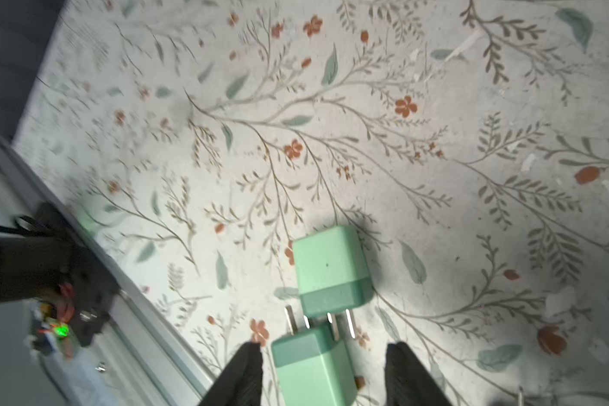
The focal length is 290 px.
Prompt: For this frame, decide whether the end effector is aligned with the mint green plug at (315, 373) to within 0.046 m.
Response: no

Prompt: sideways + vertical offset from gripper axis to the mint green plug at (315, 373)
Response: left: 0.4 in and down: 3.0 in

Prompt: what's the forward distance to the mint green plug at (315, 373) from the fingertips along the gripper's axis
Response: about 1.8 in

